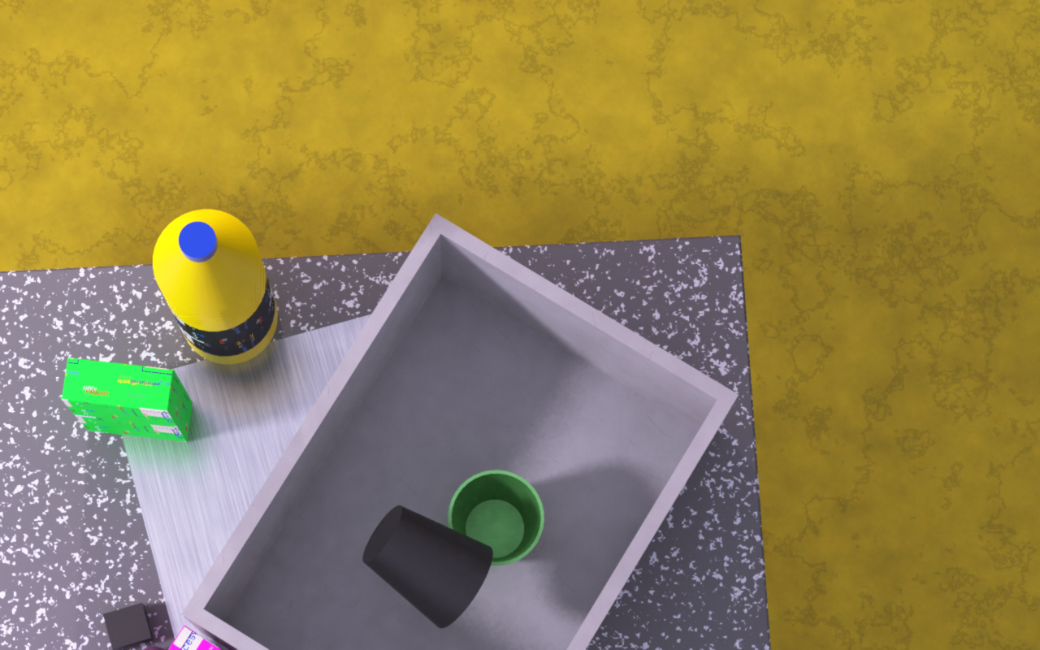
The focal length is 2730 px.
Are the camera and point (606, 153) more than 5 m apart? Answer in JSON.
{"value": false}
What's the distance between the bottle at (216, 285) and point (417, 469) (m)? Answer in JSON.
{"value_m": 0.32}
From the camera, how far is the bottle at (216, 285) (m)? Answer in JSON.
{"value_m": 2.22}
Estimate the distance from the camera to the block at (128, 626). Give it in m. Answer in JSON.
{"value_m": 2.40}
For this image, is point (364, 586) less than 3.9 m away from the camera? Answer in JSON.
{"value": true}
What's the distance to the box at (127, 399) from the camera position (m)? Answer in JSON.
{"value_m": 2.29}
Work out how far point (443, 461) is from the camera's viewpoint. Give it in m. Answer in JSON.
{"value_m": 2.45}
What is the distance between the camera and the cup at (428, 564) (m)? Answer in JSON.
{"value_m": 2.28}
